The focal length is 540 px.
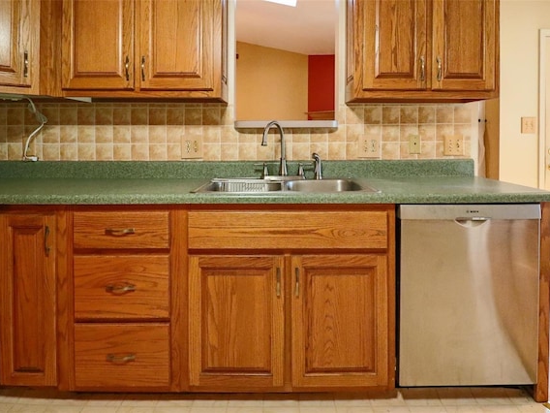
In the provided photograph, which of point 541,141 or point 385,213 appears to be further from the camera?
point 541,141

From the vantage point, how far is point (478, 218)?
193 cm

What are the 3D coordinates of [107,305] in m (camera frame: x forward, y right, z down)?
(1.97, -0.61, 0.36)

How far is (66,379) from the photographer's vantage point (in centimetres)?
199

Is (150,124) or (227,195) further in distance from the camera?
(150,124)

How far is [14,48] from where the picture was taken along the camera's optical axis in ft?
7.19

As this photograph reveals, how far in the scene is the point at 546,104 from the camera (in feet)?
14.6

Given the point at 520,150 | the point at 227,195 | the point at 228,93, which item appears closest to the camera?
the point at 227,195

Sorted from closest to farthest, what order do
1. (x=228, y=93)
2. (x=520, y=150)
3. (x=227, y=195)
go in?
(x=227, y=195), (x=228, y=93), (x=520, y=150)

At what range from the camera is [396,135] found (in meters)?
2.65

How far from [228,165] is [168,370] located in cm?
103

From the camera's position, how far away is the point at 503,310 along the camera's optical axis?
1.97 metres

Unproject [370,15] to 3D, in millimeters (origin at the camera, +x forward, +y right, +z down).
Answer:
(2295, 403, -808)

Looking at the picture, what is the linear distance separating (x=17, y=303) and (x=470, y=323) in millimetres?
1642

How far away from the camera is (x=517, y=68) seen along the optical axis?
4.41 metres

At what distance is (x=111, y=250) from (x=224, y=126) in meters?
0.93

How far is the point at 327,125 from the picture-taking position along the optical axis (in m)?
2.63

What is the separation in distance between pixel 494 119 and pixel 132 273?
354cm

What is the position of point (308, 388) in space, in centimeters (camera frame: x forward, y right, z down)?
(200, 12, 67)

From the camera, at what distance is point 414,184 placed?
2.26 m

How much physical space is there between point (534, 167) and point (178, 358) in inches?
141

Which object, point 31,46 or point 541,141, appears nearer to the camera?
point 31,46

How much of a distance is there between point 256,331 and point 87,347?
615mm
